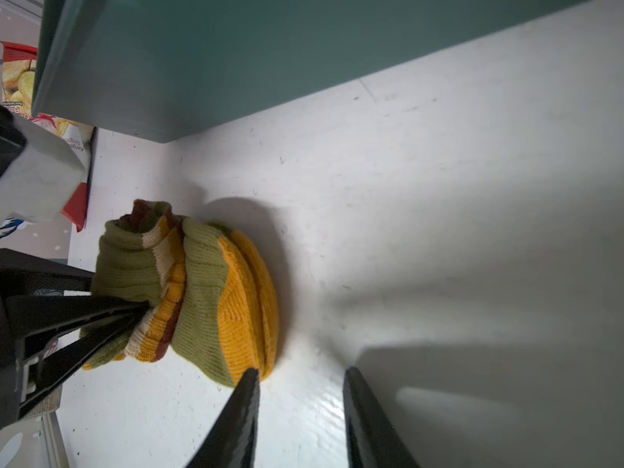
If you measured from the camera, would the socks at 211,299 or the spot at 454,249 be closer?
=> the spot at 454,249
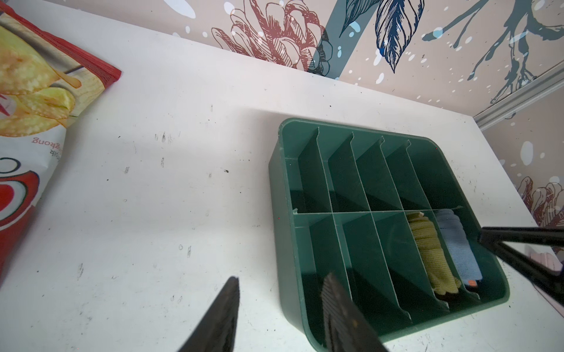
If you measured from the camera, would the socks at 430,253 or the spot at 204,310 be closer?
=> the spot at 204,310
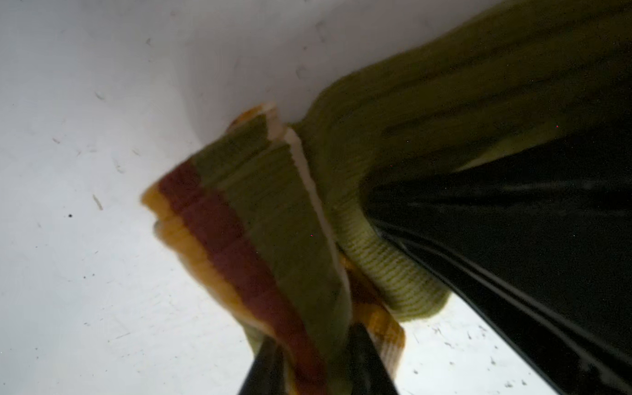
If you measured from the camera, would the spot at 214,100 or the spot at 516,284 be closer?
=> the spot at 516,284
